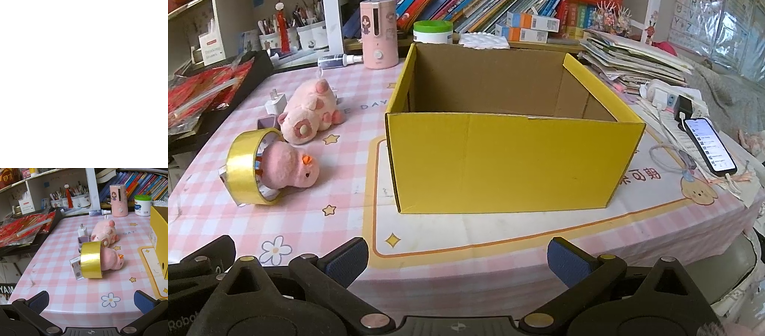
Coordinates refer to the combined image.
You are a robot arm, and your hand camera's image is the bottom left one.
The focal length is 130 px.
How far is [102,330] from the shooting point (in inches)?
2.24

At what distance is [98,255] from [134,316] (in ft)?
0.499

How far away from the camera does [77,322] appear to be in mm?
266

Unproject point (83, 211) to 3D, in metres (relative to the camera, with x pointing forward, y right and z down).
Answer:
(0.838, -0.003, -0.264)

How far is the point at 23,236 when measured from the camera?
0.521 m

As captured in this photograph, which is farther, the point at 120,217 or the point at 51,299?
the point at 120,217

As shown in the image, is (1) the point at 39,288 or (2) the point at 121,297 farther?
(1) the point at 39,288

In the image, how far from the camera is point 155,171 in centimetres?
60.3

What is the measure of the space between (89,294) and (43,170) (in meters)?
0.837

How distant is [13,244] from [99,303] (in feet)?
1.360

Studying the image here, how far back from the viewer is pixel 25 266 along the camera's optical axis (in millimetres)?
1176

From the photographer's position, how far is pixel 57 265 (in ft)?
1.325

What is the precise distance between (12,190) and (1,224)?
0.454m

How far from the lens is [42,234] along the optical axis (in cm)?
58.8

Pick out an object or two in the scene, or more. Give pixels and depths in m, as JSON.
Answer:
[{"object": "pink plush chick", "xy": [113, 259], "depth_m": 0.300}, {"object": "white tub", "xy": [142, 205], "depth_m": 0.590}, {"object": "pink plush pig", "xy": [104, 231], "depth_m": 0.410}, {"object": "small white box", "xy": [76, 267], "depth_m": 0.318}, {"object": "pink checked tablecloth", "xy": [60, 288], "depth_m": 0.321}, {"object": "pink humidifier", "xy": [118, 200], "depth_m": 0.603}]

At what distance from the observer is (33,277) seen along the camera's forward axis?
1.238 ft

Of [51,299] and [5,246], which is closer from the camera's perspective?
[51,299]

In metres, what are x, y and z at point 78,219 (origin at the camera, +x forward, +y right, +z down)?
(0.713, -0.030, -0.179)
